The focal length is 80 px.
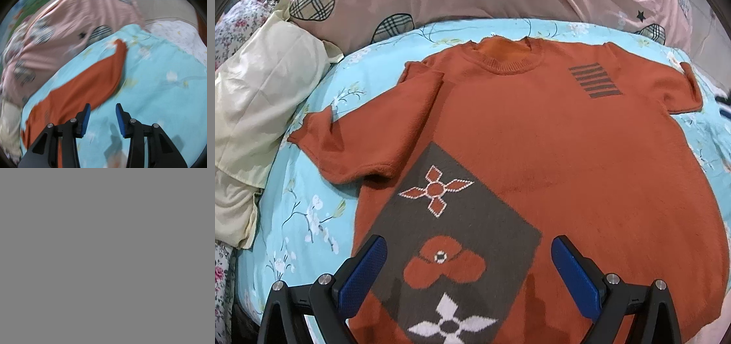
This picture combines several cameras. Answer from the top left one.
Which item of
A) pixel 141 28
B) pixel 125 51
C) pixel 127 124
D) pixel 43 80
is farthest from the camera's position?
pixel 43 80

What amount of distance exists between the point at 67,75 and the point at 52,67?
15.5 cm

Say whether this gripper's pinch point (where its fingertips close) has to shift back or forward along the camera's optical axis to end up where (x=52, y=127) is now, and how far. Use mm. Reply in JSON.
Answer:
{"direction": "back", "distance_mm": 68}

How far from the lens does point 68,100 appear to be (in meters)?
0.253

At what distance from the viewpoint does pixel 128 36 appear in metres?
0.310

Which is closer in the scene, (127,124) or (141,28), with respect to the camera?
(127,124)

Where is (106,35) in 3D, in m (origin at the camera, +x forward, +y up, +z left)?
(0.371, 0.271, -0.025)

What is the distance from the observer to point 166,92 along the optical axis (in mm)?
141

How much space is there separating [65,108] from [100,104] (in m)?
0.132

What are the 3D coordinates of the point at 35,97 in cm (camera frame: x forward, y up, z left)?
(43.1, -9.2, 49.4)

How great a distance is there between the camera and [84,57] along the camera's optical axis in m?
0.361

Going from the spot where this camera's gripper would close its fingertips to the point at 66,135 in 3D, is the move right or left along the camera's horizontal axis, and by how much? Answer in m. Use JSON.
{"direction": "left", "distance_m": 0.034}

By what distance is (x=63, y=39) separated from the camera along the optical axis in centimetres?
33.5

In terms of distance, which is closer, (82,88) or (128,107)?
(128,107)

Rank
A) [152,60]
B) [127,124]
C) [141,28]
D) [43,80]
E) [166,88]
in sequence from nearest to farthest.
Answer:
[127,124]
[166,88]
[152,60]
[141,28]
[43,80]

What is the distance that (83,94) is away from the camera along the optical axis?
0.251m

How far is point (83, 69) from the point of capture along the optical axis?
1.047ft

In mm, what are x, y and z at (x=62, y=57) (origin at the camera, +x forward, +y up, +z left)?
(392, 161, 225)

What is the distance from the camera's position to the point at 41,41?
0.296 m

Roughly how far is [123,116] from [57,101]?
0.929 ft

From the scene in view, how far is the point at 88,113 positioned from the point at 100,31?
0.411 metres

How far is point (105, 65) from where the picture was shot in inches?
10.58

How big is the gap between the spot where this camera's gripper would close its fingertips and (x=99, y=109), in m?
0.079

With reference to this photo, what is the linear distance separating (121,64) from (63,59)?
339 mm

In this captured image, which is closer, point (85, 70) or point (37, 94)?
point (85, 70)

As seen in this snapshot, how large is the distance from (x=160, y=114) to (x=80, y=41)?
1.467 feet

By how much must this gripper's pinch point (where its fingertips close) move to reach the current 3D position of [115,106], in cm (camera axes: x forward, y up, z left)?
(6.2, -1.5, -3.0)
